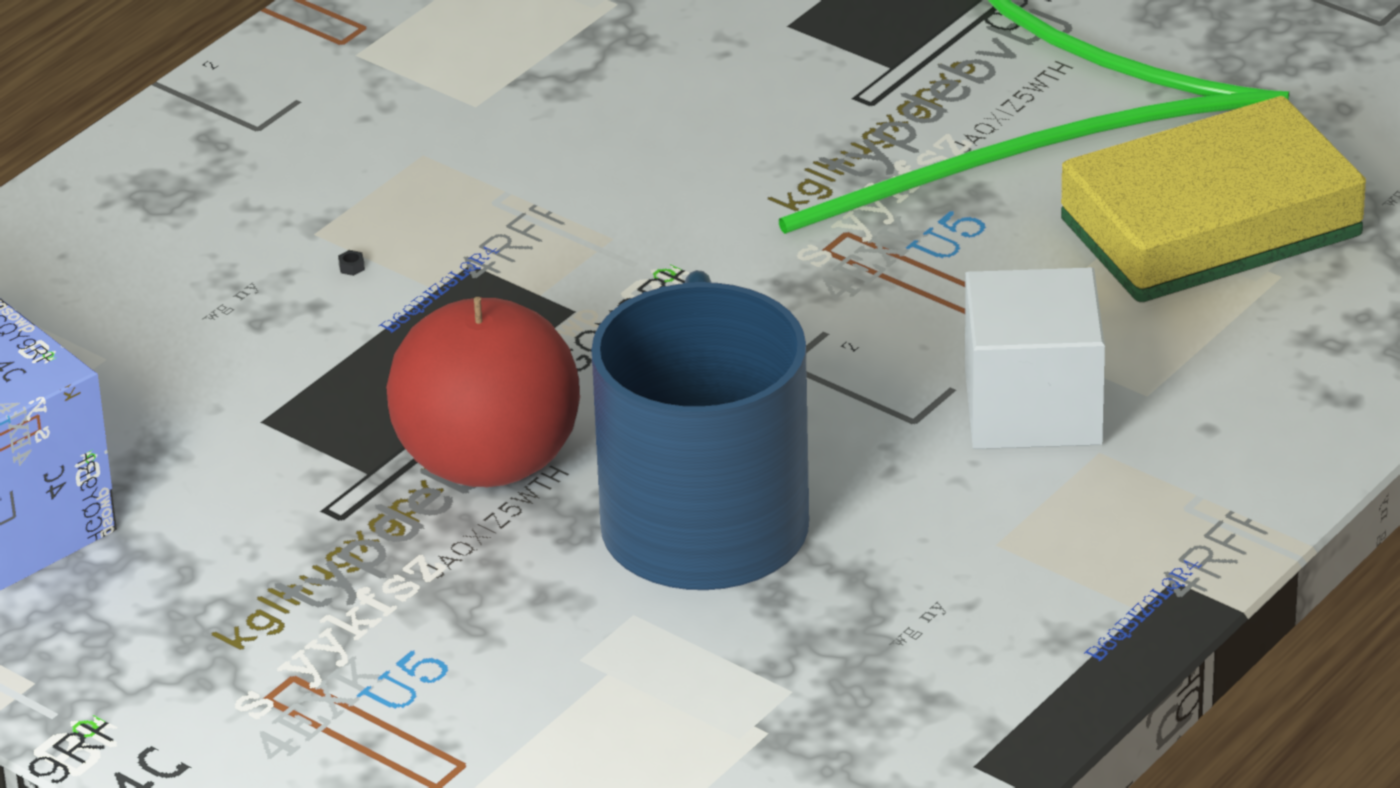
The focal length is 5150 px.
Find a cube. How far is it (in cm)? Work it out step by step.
Location: (1034, 358)
Edges: (1032, 270), (1037, 446)
Size in the image = √((1037 - 1032)² + (446 - 270)²) = 176 px
Physical size ≈ 6.6 cm
Distance = focal length · physical size / size in the image = 5150 · 6.6 / 176 = 193.1 cm
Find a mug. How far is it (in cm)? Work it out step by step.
Location: (701, 434)
Edges: (695, 270), (708, 589)
Size in the image = √((708 - 695)² + (589 - 270)²) = 319 px
Physical size ≈ 11.9 cm
Distance = focal length · physical size / size in the image = 5150 · 11.9 / 319 = 192.1 cm
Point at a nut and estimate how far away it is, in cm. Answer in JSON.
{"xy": [351, 262], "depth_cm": 201.4}
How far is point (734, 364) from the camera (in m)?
1.879
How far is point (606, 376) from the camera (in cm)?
181.9
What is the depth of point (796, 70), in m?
2.112
